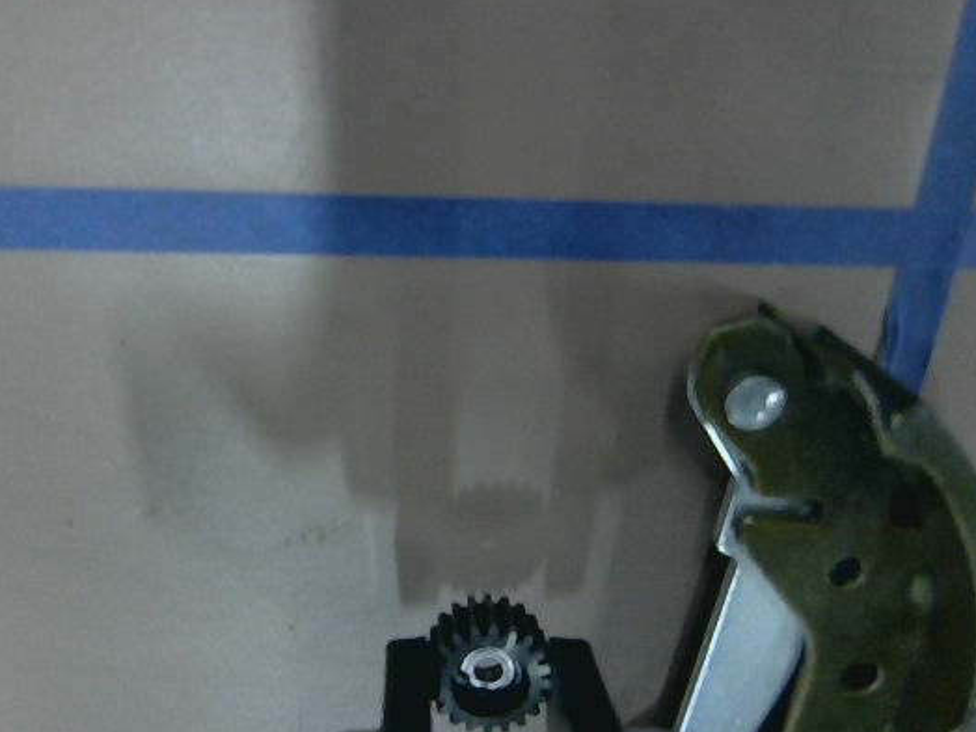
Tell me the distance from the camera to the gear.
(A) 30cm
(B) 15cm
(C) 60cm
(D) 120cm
(B) 15cm

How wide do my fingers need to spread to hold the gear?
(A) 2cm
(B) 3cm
(A) 2cm

